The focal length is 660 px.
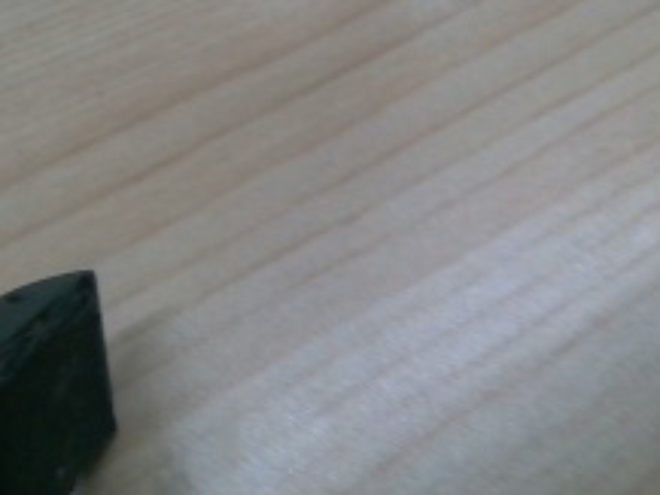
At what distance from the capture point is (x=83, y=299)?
79mm

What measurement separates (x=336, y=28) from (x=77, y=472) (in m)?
0.09

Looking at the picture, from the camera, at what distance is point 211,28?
0.13m

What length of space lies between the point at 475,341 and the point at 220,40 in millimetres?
75

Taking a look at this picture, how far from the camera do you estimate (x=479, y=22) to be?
0.13 m

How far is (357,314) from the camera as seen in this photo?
0.336 ft

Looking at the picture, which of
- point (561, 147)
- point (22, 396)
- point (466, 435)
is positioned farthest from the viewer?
point (561, 147)

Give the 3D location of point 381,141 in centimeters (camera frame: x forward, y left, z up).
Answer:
(11.7, -0.9, 1.9)

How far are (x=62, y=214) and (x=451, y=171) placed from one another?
0.07 metres

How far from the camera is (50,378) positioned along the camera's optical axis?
72 millimetres

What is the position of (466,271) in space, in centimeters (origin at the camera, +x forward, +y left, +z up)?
(10.5, -2.2, -0.4)

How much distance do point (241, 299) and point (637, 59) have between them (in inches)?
3.38

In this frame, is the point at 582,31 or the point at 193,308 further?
the point at 582,31

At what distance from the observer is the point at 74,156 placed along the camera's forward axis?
11.8 centimetres

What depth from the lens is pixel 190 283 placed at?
0.347 feet

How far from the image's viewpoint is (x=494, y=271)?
105 millimetres

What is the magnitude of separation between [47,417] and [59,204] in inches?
2.01

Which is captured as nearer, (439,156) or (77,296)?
(77,296)

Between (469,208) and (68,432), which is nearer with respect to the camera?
(68,432)

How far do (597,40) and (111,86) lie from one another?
9.2 cm

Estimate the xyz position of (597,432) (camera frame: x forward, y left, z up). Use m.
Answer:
(0.093, -0.038, -0.027)

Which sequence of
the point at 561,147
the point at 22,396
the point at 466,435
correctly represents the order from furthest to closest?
the point at 561,147 > the point at 466,435 > the point at 22,396

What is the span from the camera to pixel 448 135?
0.383ft
